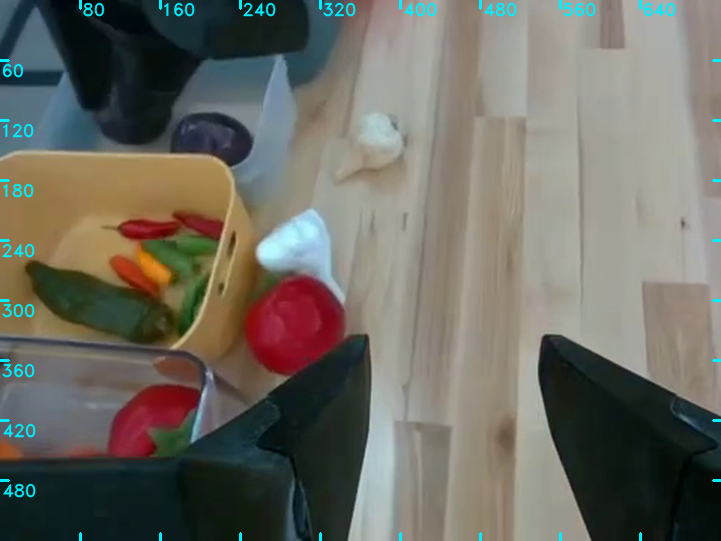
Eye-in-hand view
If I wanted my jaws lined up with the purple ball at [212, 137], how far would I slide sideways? left 16.7 cm
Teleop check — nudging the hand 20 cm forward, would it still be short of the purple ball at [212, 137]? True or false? true
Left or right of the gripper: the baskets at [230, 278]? left
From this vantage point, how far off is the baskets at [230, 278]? 33.3 cm
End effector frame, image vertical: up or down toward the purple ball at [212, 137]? up
